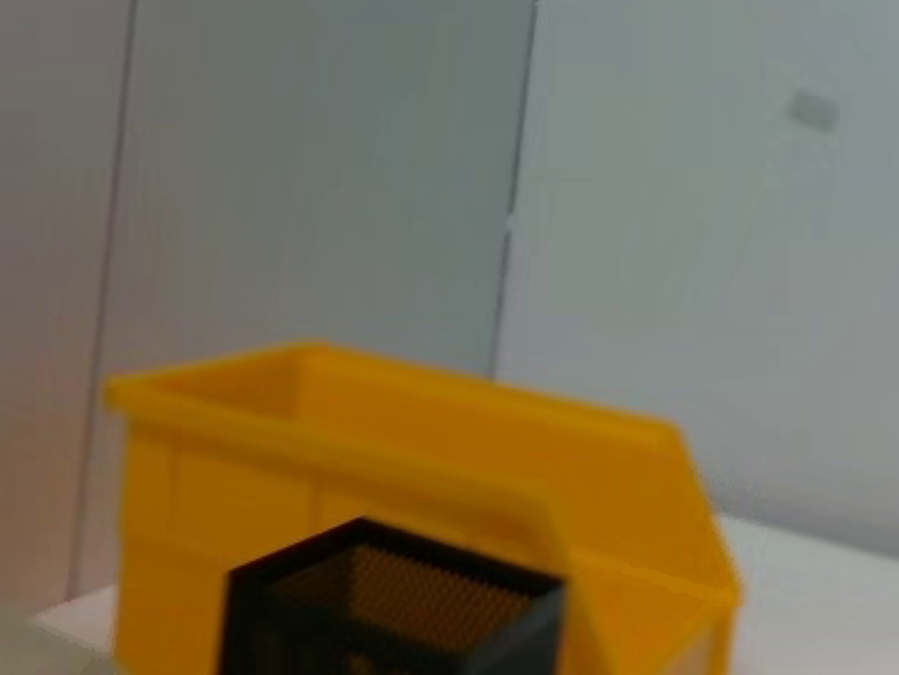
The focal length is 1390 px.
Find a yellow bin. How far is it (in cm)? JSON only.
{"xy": [274, 445], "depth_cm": 49.3}
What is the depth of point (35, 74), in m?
0.560
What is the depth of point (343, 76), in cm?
76.7
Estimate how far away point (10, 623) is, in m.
0.462
